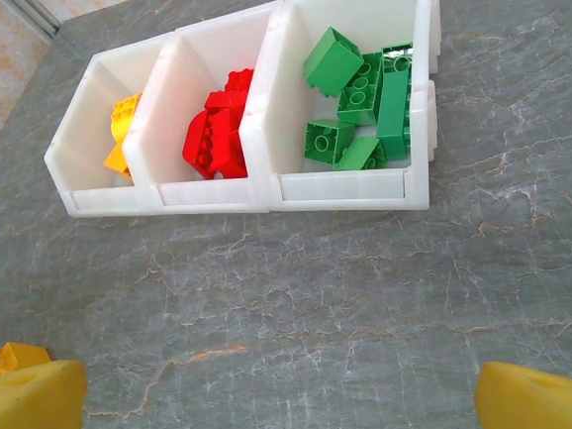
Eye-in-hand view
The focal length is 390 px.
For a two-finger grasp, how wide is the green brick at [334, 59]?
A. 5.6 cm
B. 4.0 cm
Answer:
B
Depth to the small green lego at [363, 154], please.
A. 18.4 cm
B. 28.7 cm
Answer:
B
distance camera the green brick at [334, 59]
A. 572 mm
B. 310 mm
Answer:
B
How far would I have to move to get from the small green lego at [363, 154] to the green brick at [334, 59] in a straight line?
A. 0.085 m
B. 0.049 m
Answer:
A
